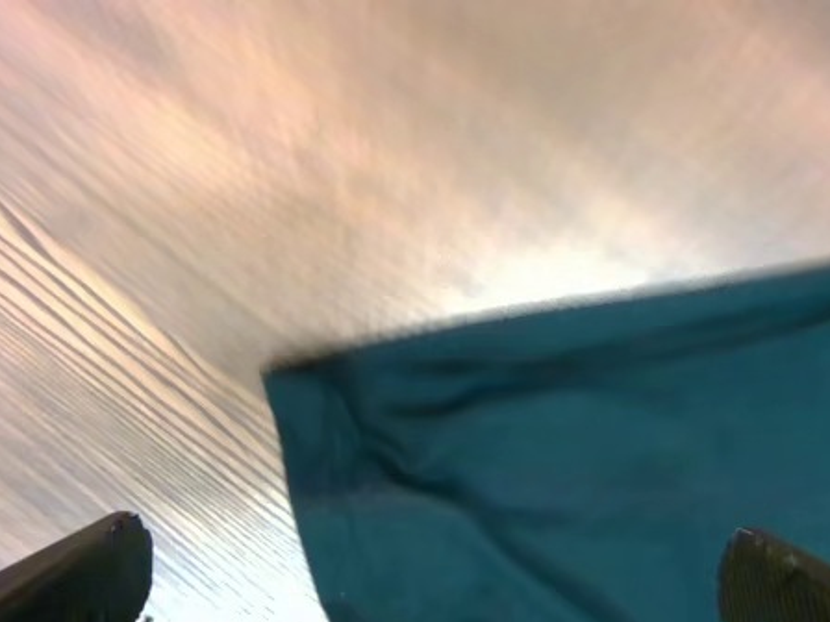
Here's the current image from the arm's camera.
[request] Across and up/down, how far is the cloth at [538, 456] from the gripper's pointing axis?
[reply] Move 5.4 cm right and 13.1 cm down.
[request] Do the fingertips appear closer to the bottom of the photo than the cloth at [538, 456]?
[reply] Yes.
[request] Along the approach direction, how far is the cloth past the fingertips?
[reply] 19.4 cm in the pointing direction.
